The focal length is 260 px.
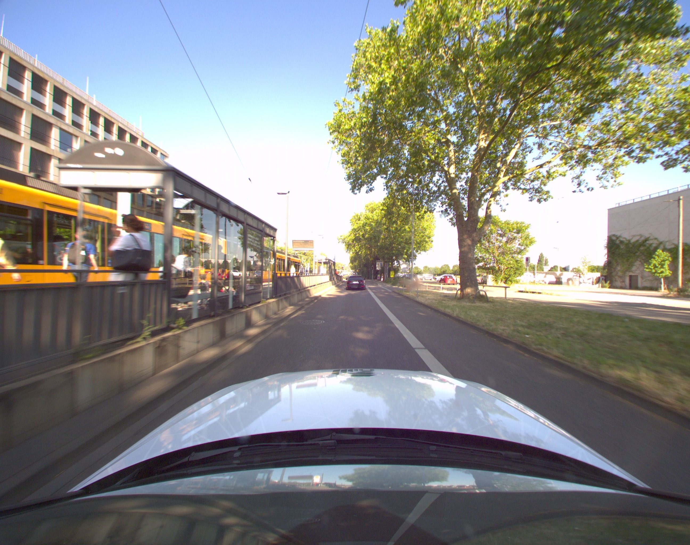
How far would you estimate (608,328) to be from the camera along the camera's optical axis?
248 inches

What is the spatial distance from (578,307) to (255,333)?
1238 centimetres

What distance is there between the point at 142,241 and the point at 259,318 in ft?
14.7

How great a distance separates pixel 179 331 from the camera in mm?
4148

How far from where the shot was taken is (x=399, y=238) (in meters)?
39.8

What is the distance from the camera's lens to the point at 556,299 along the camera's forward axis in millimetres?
14766

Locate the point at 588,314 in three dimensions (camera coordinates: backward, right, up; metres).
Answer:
(-8.65, 8.01, -1.44)

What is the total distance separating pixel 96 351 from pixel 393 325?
241 inches

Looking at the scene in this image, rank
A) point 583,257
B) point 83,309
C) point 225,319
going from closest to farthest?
point 83,309, point 225,319, point 583,257

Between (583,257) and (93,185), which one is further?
(583,257)

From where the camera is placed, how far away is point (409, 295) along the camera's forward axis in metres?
16.1

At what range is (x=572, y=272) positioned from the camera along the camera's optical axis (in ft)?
155

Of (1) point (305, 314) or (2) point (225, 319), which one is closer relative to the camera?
(2) point (225, 319)

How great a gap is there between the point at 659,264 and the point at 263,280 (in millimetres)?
51526

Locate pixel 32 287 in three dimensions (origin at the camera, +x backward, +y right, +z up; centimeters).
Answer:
(-233, -286, -15)

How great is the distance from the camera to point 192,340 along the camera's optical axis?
4.44 m

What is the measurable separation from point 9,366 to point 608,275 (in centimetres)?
6737

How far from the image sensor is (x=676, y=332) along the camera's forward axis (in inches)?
215

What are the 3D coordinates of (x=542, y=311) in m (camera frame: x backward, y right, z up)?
(-9.39, 7.02, -1.44)

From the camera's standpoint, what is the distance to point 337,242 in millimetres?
57880

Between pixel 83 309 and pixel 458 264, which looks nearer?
pixel 83 309

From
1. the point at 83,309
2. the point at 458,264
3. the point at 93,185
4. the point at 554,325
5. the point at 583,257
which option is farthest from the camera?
the point at 583,257

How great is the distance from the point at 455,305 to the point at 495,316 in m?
2.27
